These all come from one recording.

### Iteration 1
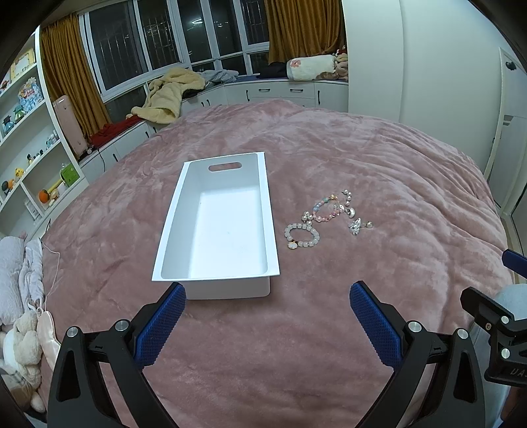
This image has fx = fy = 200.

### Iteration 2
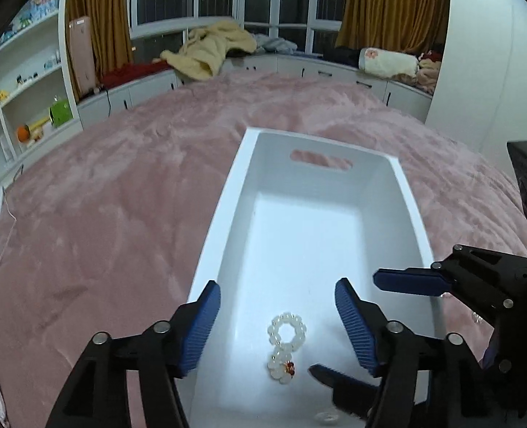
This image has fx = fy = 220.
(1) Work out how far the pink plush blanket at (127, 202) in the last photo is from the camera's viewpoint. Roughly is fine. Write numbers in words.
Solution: Twenty-eight centimetres
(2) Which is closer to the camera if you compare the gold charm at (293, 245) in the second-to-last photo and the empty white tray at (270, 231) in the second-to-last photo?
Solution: The empty white tray

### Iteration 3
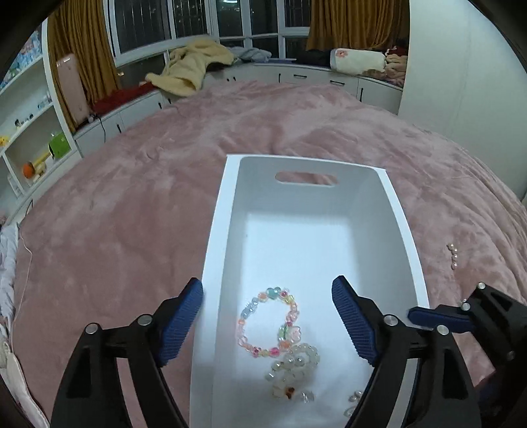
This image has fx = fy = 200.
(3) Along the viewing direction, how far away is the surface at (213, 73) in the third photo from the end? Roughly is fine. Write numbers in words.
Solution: One hundred seventy-seven centimetres
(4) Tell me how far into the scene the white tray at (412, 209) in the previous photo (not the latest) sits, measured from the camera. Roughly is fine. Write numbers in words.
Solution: Eighteen centimetres
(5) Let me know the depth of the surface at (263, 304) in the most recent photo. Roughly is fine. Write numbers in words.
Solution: Twenty-two centimetres
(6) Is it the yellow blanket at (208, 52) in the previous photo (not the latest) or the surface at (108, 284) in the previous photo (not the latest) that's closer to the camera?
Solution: The surface at (108, 284) in the previous photo (not the latest)
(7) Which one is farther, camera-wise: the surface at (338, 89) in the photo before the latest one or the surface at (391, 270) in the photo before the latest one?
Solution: The surface at (338, 89) in the photo before the latest one
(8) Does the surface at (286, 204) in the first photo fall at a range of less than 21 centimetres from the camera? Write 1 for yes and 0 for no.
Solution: 0
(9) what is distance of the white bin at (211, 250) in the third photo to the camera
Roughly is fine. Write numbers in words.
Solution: Fourteen centimetres
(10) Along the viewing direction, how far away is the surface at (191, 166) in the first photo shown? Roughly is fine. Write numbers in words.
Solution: Forty-three centimetres
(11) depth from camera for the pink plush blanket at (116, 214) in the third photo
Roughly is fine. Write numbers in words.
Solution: Twenty-seven centimetres
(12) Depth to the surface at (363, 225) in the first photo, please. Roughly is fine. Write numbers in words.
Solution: Thirty-nine centimetres
